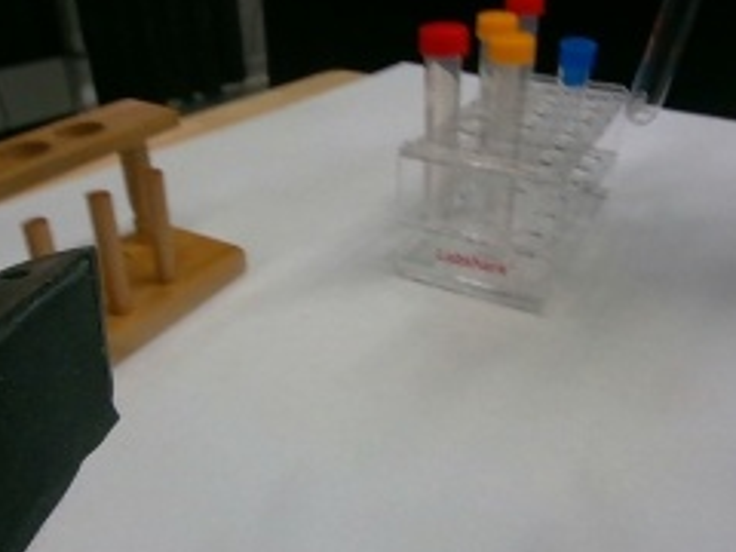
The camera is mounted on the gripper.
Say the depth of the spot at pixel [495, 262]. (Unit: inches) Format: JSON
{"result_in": 12.7}

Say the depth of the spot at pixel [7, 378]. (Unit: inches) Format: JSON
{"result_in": 2.6}

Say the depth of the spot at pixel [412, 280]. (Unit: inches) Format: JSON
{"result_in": 13.9}

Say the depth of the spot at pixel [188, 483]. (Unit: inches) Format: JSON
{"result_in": 9.3}

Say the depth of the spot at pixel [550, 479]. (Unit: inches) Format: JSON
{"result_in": 9.3}

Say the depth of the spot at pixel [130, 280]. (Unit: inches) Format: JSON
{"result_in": 12.7}

